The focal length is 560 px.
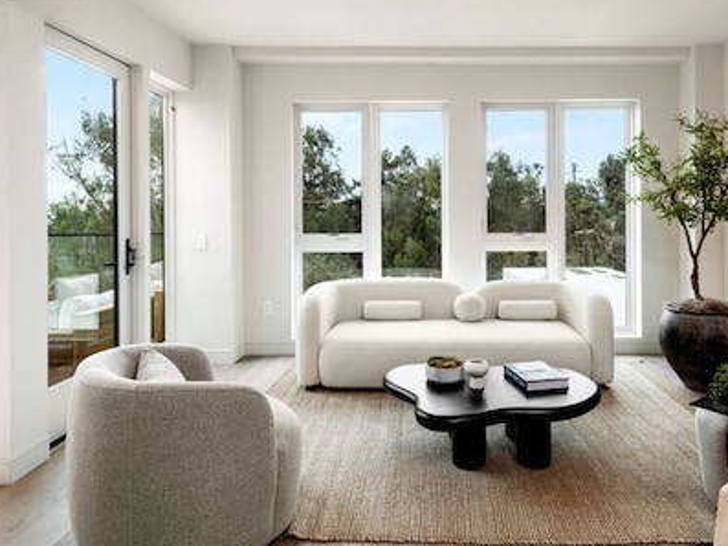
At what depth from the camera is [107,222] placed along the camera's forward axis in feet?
13.0

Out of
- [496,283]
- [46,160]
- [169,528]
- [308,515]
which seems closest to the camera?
[169,528]

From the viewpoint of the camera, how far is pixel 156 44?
4.32 m

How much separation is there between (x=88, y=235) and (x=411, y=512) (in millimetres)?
2692

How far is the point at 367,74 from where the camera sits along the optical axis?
5005 mm

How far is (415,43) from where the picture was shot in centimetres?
461

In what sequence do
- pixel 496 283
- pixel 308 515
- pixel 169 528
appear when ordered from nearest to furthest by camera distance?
pixel 169 528
pixel 308 515
pixel 496 283

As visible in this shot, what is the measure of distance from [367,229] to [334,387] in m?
1.66

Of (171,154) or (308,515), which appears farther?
(171,154)

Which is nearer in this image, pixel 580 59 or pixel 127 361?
pixel 127 361

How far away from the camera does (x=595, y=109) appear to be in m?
4.94

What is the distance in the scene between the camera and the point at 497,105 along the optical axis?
499 cm

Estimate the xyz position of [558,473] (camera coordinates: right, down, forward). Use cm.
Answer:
(93, 96, 259)

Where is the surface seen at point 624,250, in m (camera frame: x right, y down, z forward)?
(2.44, -0.21, 4.95)

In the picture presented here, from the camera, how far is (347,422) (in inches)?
136

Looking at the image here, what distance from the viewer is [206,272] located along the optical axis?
16.2 feet

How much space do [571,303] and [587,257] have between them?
956mm

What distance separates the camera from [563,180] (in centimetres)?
497

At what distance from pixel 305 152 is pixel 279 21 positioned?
1.31 metres

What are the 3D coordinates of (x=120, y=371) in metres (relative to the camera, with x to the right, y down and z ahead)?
(-0.91, 0.37, 2.31)

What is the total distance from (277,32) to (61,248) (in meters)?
2.25

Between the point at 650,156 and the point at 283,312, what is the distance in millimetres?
3338

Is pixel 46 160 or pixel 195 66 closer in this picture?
pixel 46 160
